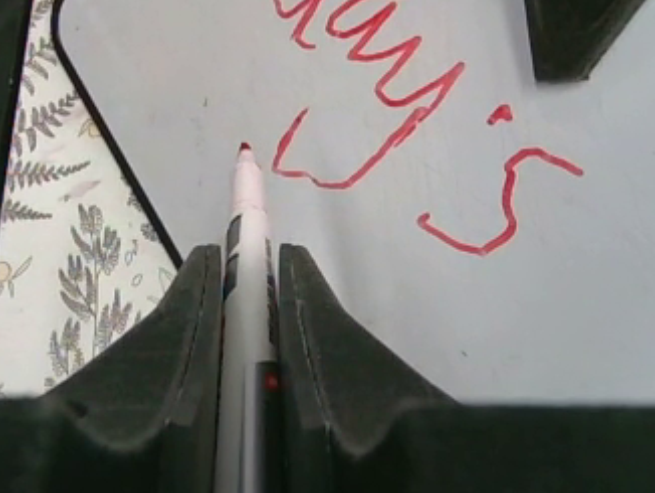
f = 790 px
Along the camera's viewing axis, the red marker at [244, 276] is 0.141 m out.
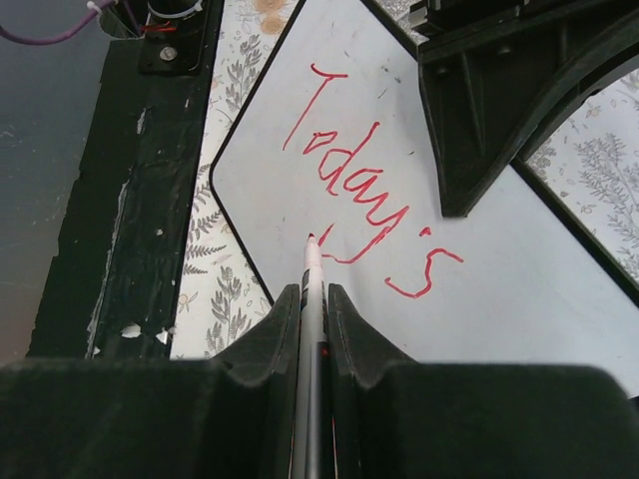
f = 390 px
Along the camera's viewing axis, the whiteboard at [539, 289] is 0.182 m out.
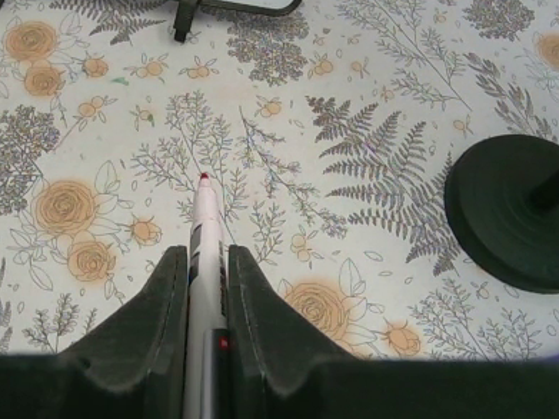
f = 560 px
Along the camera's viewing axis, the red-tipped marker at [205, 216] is 0.167 m out.
